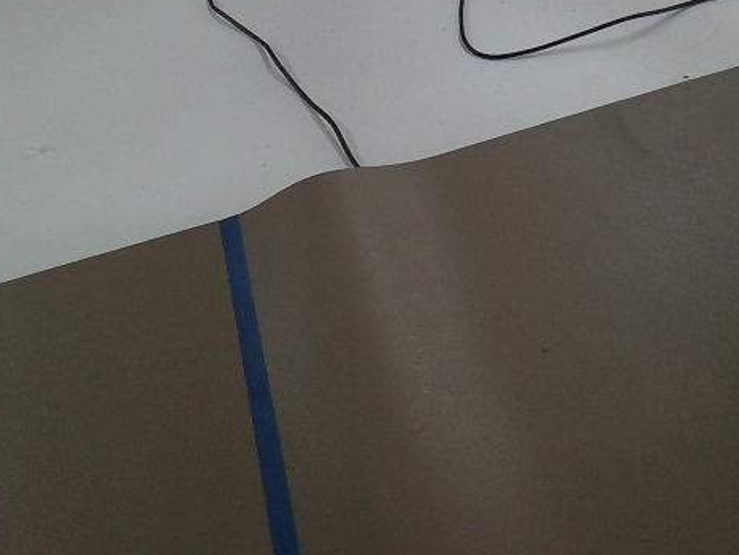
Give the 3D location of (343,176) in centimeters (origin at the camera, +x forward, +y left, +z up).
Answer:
(36.3, 1.3, 5.0)

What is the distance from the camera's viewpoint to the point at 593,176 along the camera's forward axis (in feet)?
1.126

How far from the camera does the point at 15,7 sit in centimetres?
65.9

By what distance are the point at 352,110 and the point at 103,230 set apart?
191mm

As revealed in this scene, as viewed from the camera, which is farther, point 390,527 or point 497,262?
point 497,262

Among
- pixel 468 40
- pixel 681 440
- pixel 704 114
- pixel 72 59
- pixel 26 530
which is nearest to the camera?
pixel 681 440

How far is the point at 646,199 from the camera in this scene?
0.332 m

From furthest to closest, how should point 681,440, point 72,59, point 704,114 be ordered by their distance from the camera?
point 72,59 → point 704,114 → point 681,440

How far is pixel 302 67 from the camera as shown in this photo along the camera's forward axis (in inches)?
22.25

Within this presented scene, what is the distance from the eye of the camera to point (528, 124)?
50.0 cm

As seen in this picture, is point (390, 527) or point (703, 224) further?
point (703, 224)

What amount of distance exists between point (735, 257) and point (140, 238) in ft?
1.199

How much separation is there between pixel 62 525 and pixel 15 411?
0.197 ft

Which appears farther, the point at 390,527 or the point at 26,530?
the point at 26,530

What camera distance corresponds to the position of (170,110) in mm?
562

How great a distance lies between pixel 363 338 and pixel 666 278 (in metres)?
0.133

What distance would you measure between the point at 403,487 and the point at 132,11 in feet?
1.667

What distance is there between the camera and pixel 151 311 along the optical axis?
0.346m

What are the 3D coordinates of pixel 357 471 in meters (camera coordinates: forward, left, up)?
(0.291, 0.005, -0.076)

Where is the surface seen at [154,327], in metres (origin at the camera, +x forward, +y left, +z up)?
(0.342, 0.097, -0.023)

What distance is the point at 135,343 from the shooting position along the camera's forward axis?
33.9 cm

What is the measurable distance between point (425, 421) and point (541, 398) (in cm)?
4.7

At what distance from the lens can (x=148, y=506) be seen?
0.981 ft
